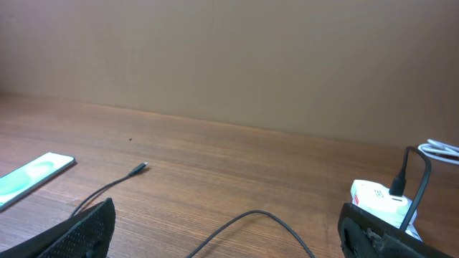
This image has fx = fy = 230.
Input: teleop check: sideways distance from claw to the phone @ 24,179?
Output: 33.9 cm to the left
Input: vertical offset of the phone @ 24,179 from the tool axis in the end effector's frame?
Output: 16.6 cm down
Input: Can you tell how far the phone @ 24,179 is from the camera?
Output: 38.3 cm
